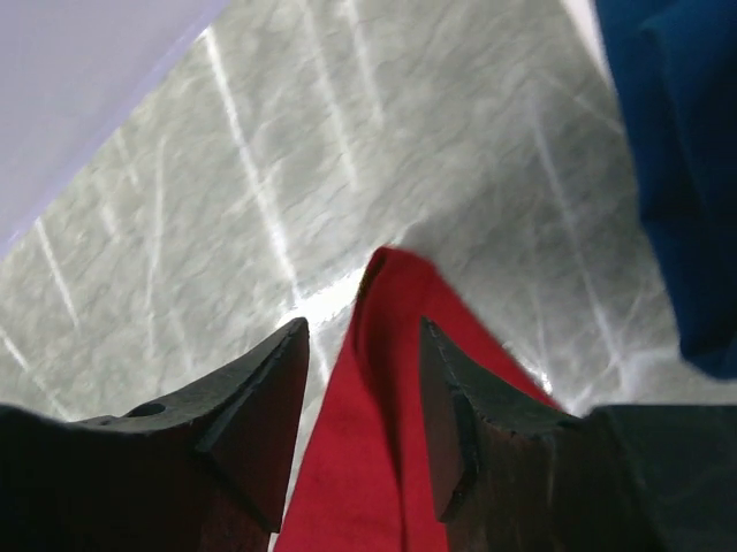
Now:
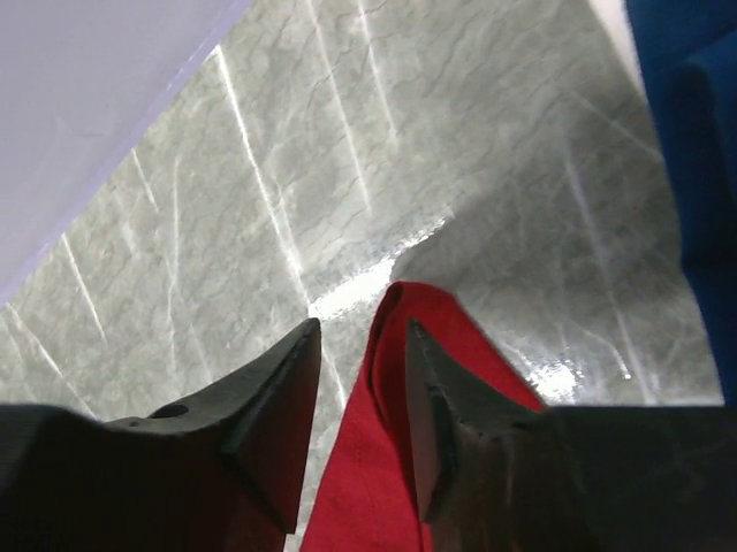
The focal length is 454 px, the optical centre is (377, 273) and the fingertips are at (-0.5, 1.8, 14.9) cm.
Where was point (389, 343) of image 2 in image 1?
[376, 305]
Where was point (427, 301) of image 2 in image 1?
[409, 269]
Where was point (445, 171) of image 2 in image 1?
[425, 146]
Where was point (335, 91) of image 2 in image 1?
[322, 71]
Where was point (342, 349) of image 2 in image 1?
[325, 323]
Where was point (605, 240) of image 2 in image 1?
[571, 206]
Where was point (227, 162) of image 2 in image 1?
[214, 141]
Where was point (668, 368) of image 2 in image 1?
[630, 324]
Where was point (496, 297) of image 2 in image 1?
[474, 263]
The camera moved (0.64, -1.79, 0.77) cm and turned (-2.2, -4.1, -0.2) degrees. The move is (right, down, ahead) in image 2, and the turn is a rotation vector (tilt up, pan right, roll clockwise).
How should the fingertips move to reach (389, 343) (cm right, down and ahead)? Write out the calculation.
Match in image 1: (376, 305)
Lens distortion: small
Without the rotation = (376, 305) rotated by (2.2, 4.1, 0.2) degrees = (408, 288)
Parallax in y = 288 - 343 = -55 px
Pixels from centre = 288 - 273 = 15 px
Depth = (focal length · move down - pixels from centre · move ahead) / parallax = (454 · (-1.79) - 15 · 0.77) / (-55) = (-812.66 - 11.55) / (-55) = -824.21 / (-55) = 15.0 cm
Right of the camera = (x - centre x) · depth / focal length = (389 - 377) · 15.0 / 454 = 0.4 cm
Down from the camera = (y - centre y) · depth / focal length = (343 - 273) · 15.0 / 454 = 2.3 cm
Offset = (right, down, depth) - fingertips = (0.4, 2.3, 15.0) - (-0.5, 1.8, 14.9) = (0.9, 0.5, 0.1) cm
Between the fingers? yes
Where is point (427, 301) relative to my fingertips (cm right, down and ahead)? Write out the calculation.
Match in image 1: (409, 269)
Lens distortion: small
Without the rotation = (409, 269) rotated by (2.2, 4.1, 0.2) degrees = (442, 252)
Parallax in y = 252 - 301 = -49 px
Pixels from centre = 252 - 273 = -21 px
Depth = (focal length · move down - pixels from centre · move ahead) / parallax = (454 · (-1.79) - (-21) · 0.77) / (-49) = (-812.66 - (-16.17)) / (-49) = -796.49 / (-49) = 16.3 cm
Right of the camera = (x - centre x) · depth / focal length = (427 - 377) · 16.3 / 454 = 1.8 cm
Down from the camera = (y - centre y) · depth / focal length = (301 - 273) · 16.3 / 454 = 1.0 cm
Offset = (right, down, depth) - fingertips = (1.8, 1.0, 16.3) - (-0.5, 1.8, 14.9) = (2.3, -0.8, 1.4) cm
Between the fingers? no
